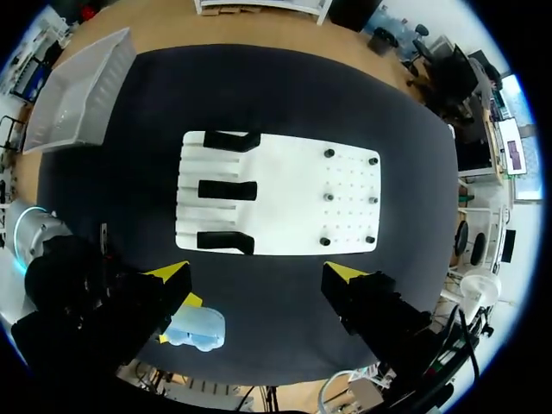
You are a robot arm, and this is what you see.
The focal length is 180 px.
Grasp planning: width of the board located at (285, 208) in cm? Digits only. 15.9
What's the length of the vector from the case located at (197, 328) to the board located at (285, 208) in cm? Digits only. 17.4
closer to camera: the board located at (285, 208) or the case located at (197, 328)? case
